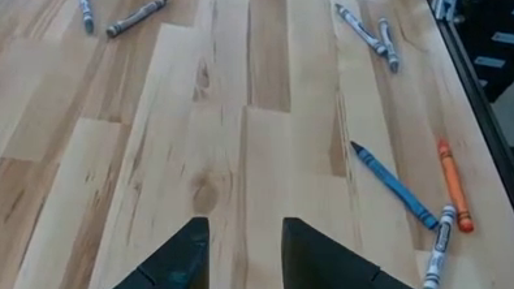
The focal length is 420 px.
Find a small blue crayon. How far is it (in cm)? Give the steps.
Location: (388, 180)
Endpoints: (351, 141), (435, 225)
Apparent size = sqrt((435 - 351)^2 + (225 - 141)^2) = 119 px
True size ≈ 9.2 cm
Distance = focal length * true size / apparent size = 420 * 9.2 / 119 = 32.5 cm
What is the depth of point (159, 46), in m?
0.409
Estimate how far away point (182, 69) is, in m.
0.392
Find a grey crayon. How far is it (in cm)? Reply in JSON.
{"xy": [122, 25], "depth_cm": 41.2}
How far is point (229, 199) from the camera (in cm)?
31.2
